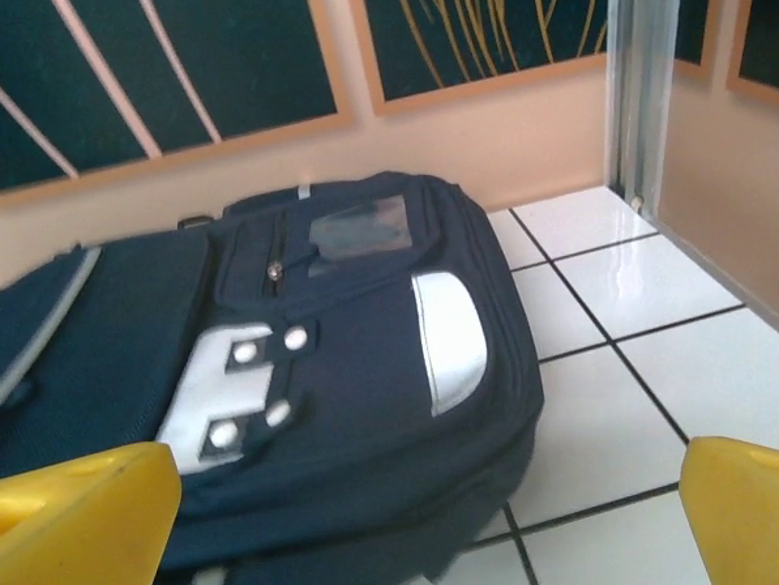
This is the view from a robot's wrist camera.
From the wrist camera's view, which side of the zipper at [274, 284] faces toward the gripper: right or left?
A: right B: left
A
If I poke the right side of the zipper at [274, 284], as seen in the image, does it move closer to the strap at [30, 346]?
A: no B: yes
B
